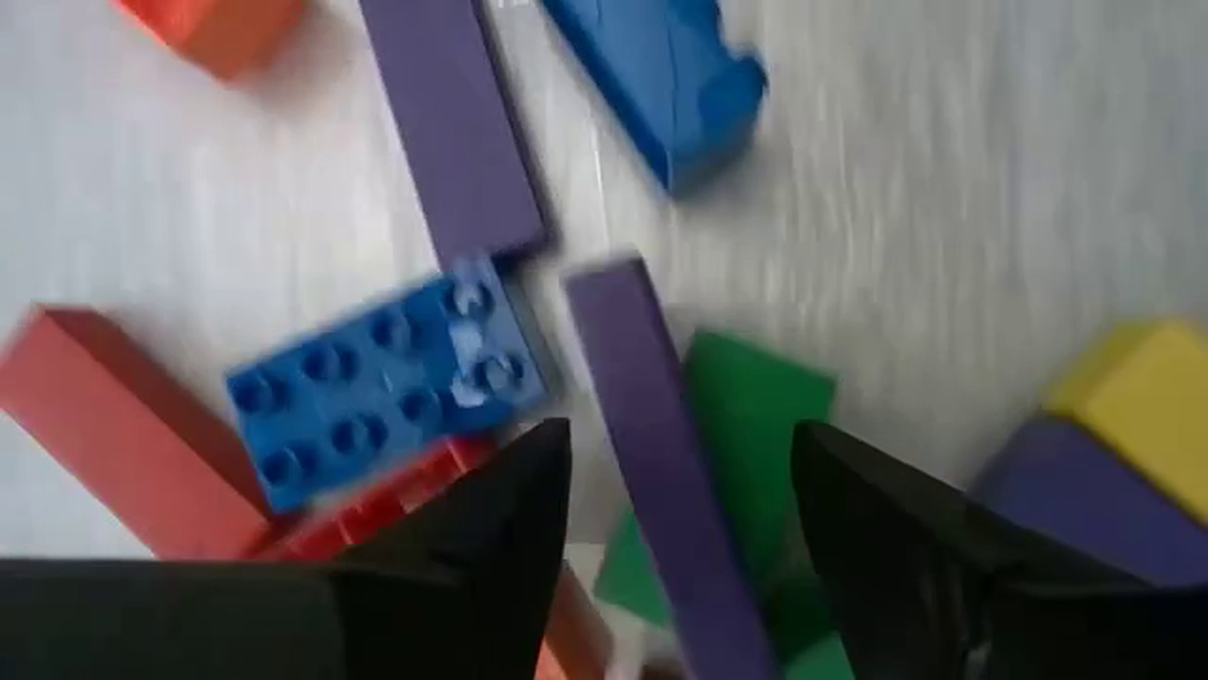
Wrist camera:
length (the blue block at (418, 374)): 61 millimeters
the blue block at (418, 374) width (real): 31 millimeters
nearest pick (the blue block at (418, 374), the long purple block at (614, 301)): the long purple block
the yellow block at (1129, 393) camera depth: 115 millimeters
